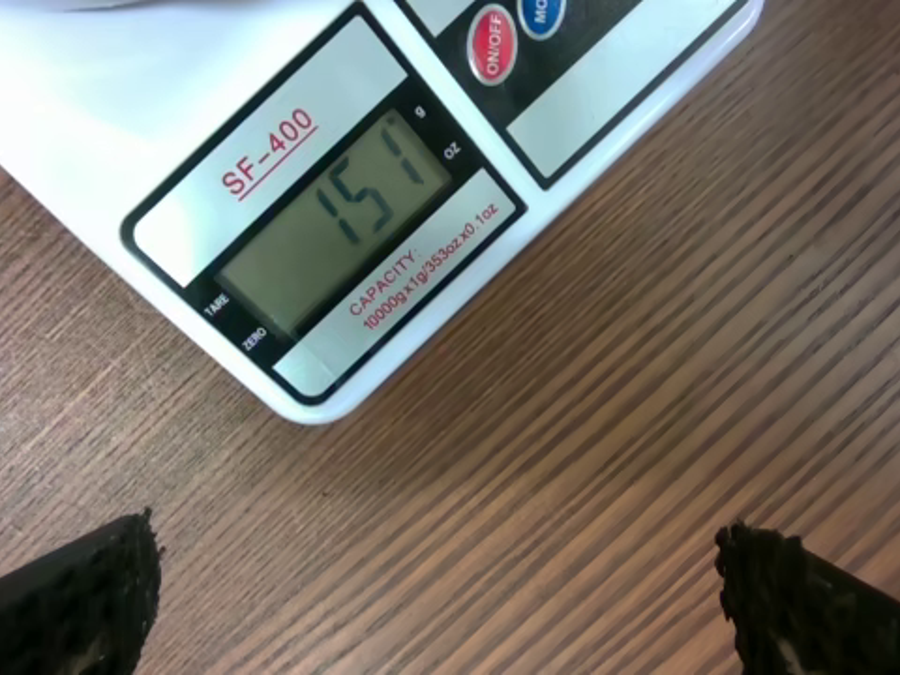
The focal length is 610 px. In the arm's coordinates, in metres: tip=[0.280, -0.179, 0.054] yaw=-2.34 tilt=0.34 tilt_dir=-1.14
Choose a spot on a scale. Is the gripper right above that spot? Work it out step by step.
Scale: at (323, 113)
Going straight down, the gripper lands at: (420, 430)
Offset right in the picture ≈ -0.021 m
Offset up in the picture ≈ 0.074 m
Picture right, in the arm's axes = (cos(yaw), sin(yaw)) = (cos(-2.34), sin(-2.34)) = (-0.696, -0.718)
Picture up, in the arm's axes = (-sin(yaw), cos(yaw)) = (0.718, -0.696)
Move = offset right × picture right + offset up × picture up = -0.021 × (-0.696, -0.718) + 0.074 × (0.718, -0.696) = (0.068, -0.036) m
Target = tip + move = (0.280, -0.179) + (0.068, -0.036) = (0.348, -0.215) m
Length of the move = √(0.068² + (-0.036)²) = 0.077 m
Lined up (within 0.02 m)? 0.077 ≥ 0.02, so no
